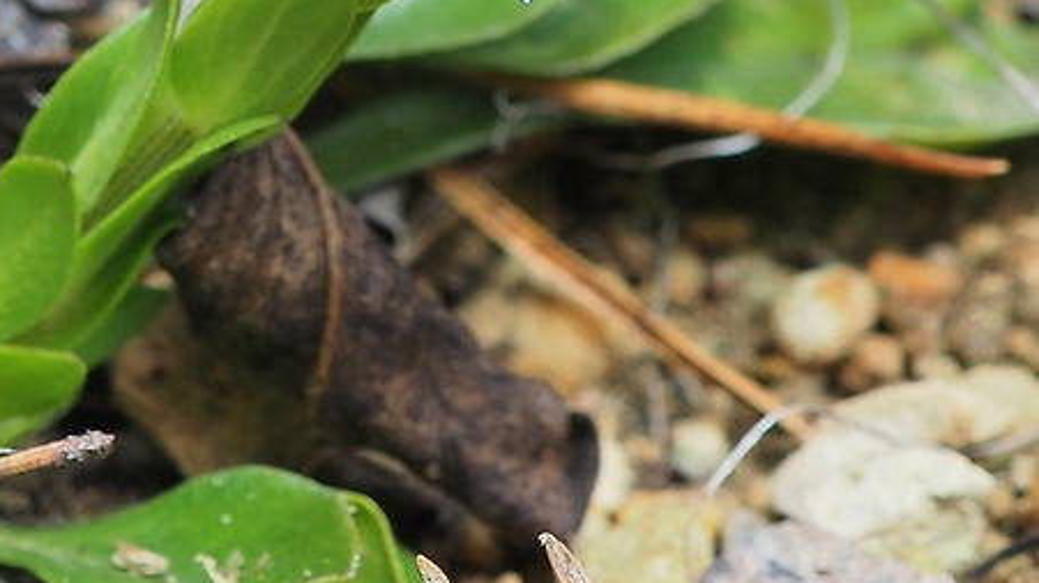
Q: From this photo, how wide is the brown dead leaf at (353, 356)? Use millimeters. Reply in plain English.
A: The real-world width of the brown dead leaf at (353, 356) is close to 9 mm.
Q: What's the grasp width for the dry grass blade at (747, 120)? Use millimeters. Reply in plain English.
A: The true width of the dry grass blade at (747, 120) is 1 mm.
